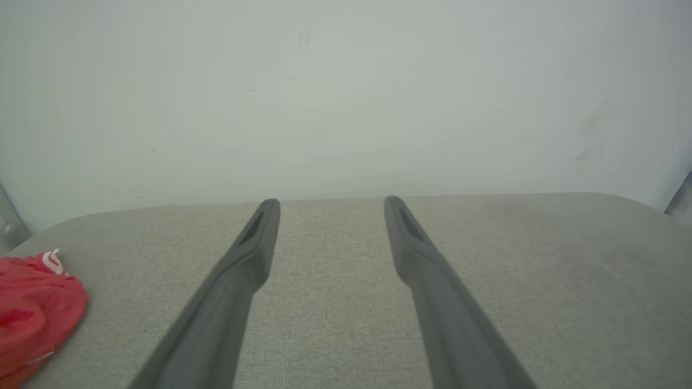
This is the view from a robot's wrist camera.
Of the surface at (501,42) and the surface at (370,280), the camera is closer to the surface at (370,280).
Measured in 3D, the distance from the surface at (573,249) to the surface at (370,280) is 281 mm.
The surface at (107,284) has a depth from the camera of 264 mm.
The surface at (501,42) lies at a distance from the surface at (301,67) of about 421 mm.
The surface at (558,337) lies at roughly 225 mm from the camera.
